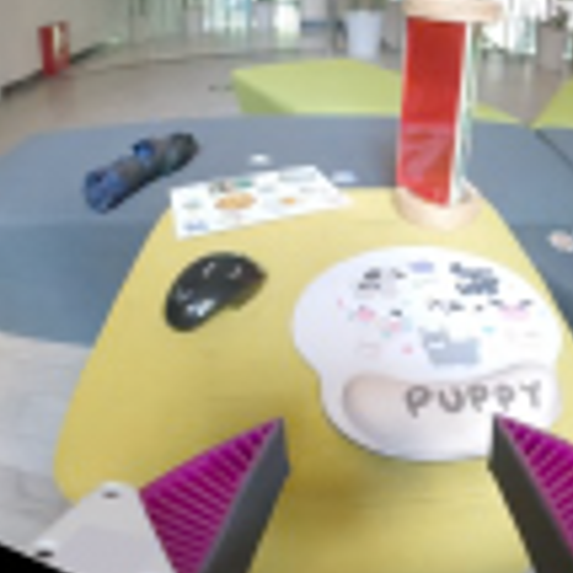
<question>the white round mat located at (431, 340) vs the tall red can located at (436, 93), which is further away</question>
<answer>The tall red can</answer>
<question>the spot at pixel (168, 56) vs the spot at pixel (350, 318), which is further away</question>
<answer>The spot at pixel (168, 56)</answer>
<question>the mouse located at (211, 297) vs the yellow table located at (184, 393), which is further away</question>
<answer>The mouse</answer>
